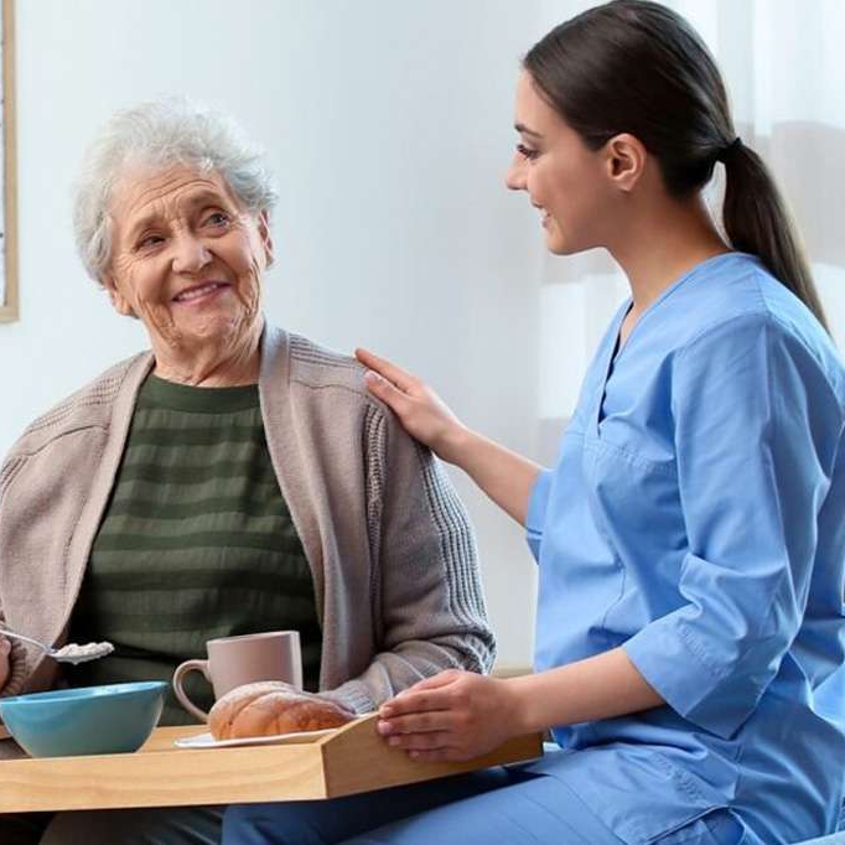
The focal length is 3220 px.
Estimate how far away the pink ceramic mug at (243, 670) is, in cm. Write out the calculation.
Endpoints: (172, 689), (301, 648)
Physical size ~ 12.1 cm
Size in pixels = sqrt((301 - 172)**2 + (689 - 648)**2) = 135 px
Distance = focal length * physical size / size in pixels = 3220 * 12.1 / 135 = 288.6 cm
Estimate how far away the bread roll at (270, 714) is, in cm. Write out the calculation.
Endpoints: (208, 726), (351, 711)
Physical size ~ 12.1 cm
Size in pixels = sqrt((351 - 208)**2 + (726 - 711)**2) = 144 px
Distance = focal length * physical size / size in pixels = 3220 * 12.1 / 144 = 270.6 cm
